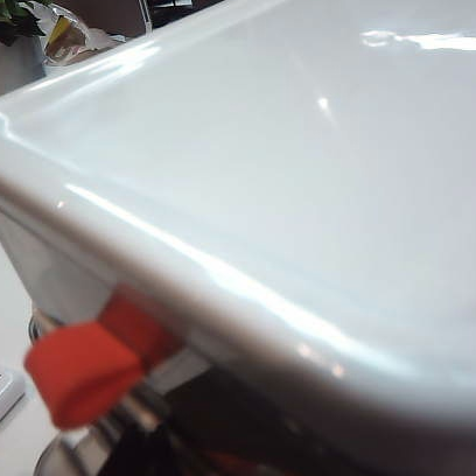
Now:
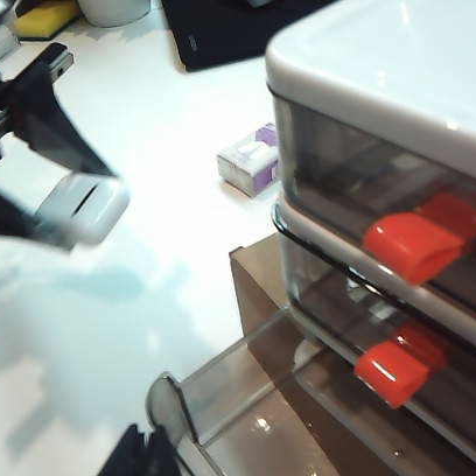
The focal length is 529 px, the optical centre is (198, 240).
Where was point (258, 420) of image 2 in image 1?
out of view
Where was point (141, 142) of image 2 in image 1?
hidden
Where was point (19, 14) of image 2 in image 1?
out of view
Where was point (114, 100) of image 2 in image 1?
hidden
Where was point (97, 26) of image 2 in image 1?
out of view
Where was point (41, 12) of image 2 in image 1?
out of view
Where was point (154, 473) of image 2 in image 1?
on the gripper
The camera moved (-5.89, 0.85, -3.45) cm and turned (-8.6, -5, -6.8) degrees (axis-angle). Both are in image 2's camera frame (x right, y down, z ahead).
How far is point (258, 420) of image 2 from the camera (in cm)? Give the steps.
Match in image 1: out of view, so can't triangulate
Depth by eye: about 33.8 cm
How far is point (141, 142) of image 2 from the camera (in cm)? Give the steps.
Match in image 1: hidden, so can't triangulate
Depth by eye: about 61.7 cm
